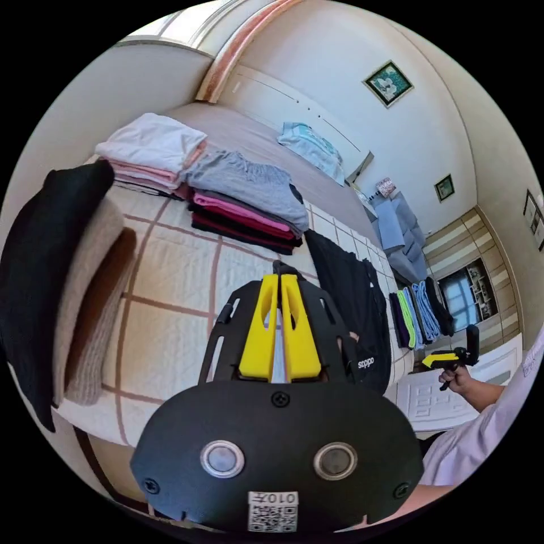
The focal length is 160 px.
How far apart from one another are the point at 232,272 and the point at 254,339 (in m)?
0.308

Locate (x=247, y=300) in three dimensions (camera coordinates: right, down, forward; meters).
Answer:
(-0.016, 0.014, 0.097)

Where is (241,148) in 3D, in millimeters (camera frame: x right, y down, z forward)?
(-174, -695, 680)

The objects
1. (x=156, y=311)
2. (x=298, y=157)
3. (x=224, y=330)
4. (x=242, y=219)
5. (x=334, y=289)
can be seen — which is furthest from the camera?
(x=298, y=157)

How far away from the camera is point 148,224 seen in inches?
11.66

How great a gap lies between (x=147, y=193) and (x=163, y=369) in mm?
430

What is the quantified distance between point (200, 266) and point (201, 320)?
0.394ft

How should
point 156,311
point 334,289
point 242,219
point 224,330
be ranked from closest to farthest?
point 224,330 < point 156,311 < point 242,219 < point 334,289

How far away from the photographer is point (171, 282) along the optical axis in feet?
0.941

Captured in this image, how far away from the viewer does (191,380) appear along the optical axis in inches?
9.17

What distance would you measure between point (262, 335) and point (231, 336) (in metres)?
0.016

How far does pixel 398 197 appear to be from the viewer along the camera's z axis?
6.000 ft

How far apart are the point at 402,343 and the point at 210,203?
1.081 meters

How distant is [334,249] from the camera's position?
0.636 meters

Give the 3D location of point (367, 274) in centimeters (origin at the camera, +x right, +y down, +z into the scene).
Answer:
(46.4, -1.5, 71.3)

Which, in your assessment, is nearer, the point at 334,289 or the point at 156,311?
the point at 156,311

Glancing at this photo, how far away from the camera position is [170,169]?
25.6 centimetres

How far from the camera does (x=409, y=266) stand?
229.7cm

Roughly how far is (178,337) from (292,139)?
1573mm

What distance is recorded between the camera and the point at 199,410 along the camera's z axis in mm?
40

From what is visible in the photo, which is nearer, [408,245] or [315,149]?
[315,149]

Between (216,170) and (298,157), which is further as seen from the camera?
(298,157)

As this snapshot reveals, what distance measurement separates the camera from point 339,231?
30.88 inches
